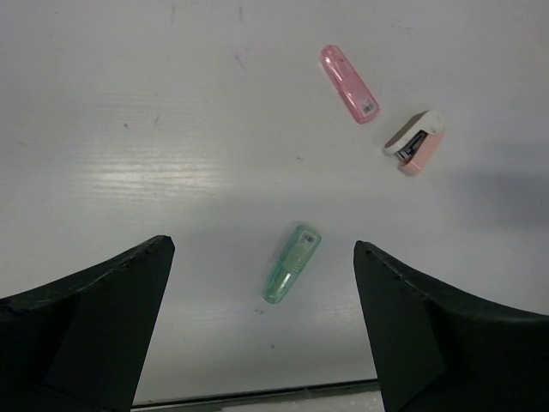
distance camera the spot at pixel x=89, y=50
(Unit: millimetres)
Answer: 302
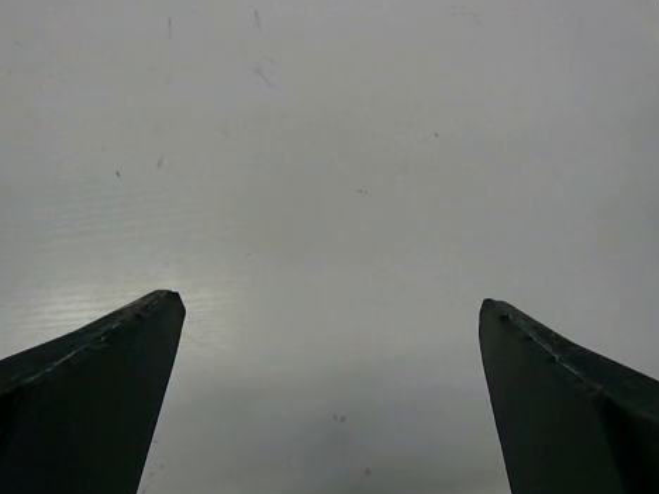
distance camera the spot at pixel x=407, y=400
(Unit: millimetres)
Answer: 382
